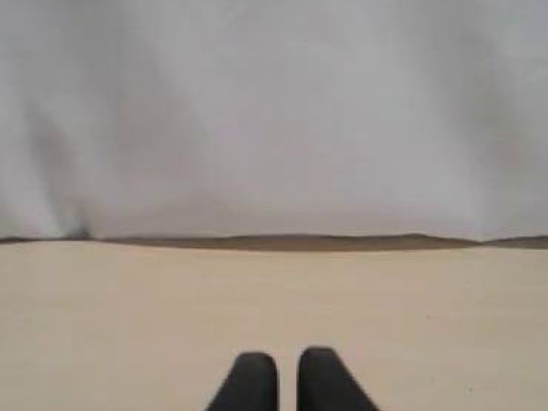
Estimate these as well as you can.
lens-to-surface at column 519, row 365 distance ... 52.5 cm
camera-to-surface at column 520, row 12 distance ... 63.1 cm
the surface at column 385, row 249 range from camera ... 72.4 cm
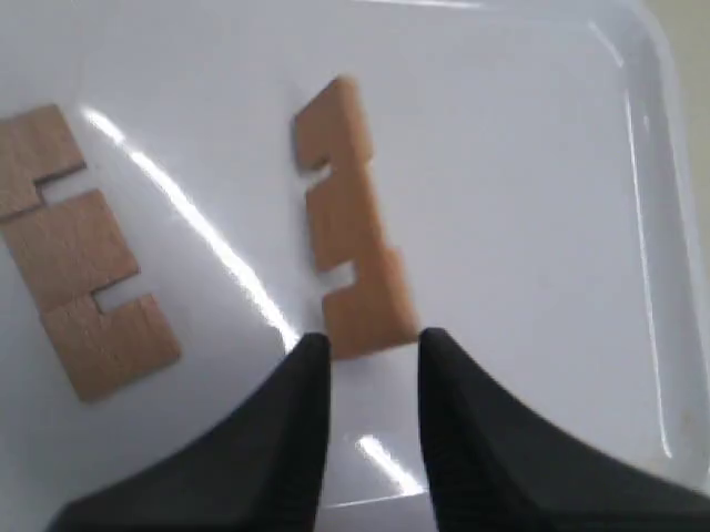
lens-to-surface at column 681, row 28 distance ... 24.3 cm
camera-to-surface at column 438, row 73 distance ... 19.6 cm
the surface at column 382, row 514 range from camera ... 15.9 cm
